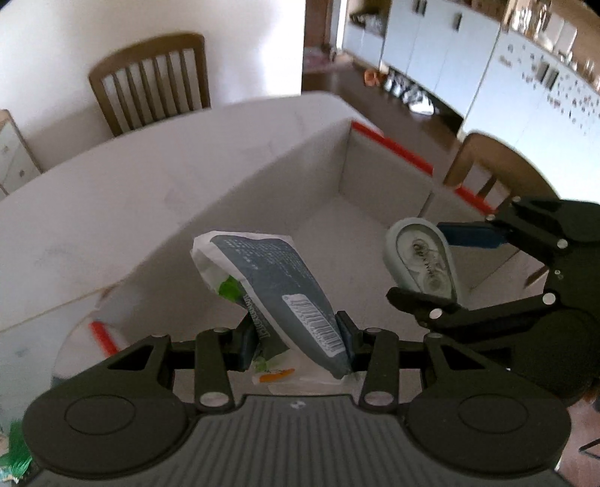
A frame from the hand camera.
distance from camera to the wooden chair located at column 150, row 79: 32.9 inches
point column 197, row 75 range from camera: 34.7 inches
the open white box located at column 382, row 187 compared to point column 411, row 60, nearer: The open white box located at column 382, row 187
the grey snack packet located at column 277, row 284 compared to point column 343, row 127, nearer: The grey snack packet located at column 277, row 284
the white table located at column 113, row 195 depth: 13.3 inches
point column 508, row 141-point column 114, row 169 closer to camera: Point column 114, row 169
